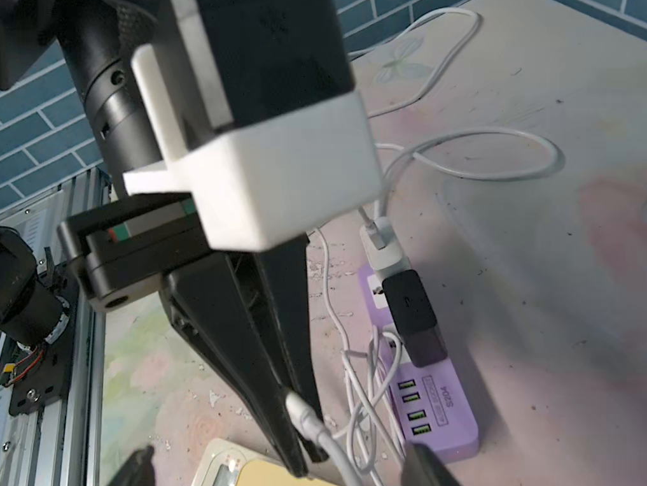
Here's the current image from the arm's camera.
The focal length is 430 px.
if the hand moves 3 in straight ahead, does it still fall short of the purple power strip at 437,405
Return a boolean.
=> True
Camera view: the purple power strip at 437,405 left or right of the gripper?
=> Right.
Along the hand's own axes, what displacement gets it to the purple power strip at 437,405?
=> Right: 4.8 in / down: 6.4 in / forward: 6.3 in.
